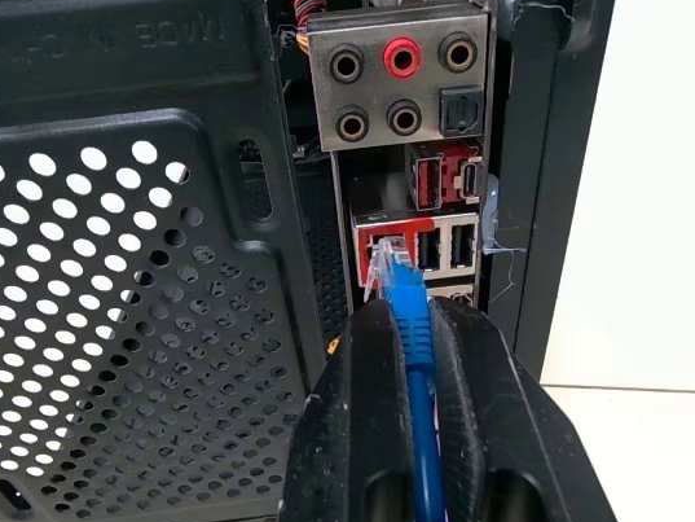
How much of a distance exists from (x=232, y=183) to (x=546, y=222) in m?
0.08

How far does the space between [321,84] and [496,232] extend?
56mm

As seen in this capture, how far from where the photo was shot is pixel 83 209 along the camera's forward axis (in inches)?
4.38

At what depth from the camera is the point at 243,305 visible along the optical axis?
0.13 metres

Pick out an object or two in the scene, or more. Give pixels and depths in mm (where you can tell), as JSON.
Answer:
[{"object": "port", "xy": [377, 241], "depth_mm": 128}, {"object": "blue ethernet cable", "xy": [416, 360]}]

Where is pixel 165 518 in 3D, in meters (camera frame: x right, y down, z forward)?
(-0.065, 0.093, 0.182)

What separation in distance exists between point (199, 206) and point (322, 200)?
0.096ft

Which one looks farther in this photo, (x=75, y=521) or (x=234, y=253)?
(x=75, y=521)

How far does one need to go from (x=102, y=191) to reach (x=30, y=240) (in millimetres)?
22

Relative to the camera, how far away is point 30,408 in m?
0.14

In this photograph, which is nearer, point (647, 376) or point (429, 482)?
point (429, 482)

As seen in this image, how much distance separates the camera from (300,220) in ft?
0.39

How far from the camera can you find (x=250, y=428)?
15.9cm

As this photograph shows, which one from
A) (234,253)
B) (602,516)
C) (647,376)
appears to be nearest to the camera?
(602,516)

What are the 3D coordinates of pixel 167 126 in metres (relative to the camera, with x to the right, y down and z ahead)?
(-0.036, -0.027, 0.102)

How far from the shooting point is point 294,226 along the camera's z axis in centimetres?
12.0

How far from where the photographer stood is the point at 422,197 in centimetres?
12.0

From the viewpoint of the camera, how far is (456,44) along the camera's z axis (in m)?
0.10
